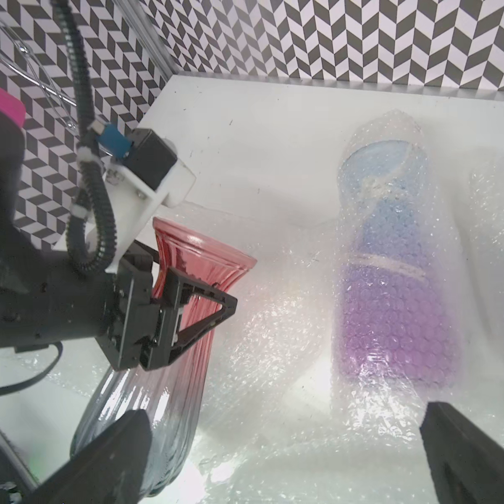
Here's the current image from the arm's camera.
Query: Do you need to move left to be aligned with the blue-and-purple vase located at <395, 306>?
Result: Nope
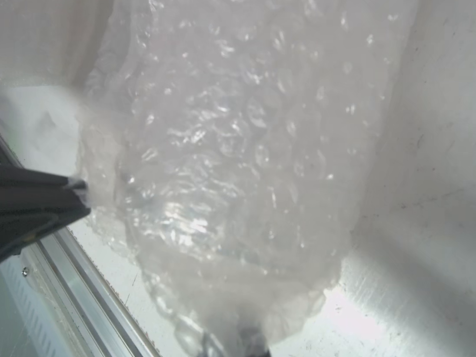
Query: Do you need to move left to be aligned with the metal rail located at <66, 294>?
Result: Yep
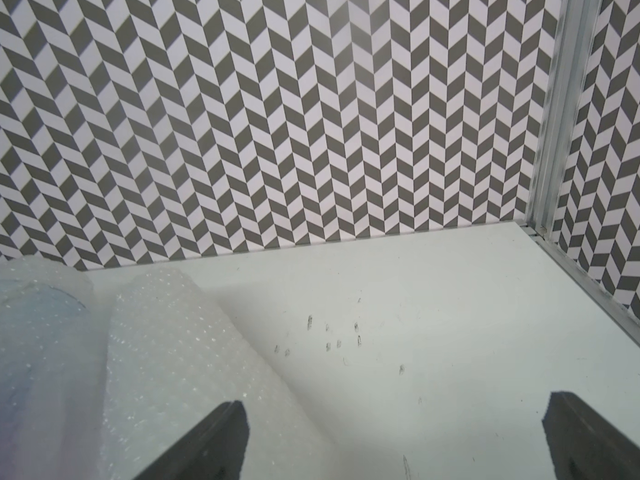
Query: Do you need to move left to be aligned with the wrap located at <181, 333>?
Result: Yep
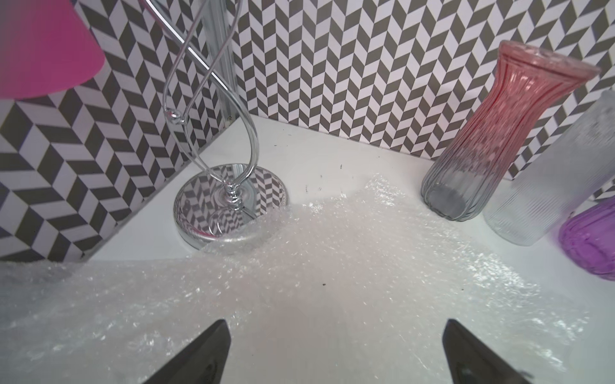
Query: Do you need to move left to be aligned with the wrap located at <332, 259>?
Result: Nope
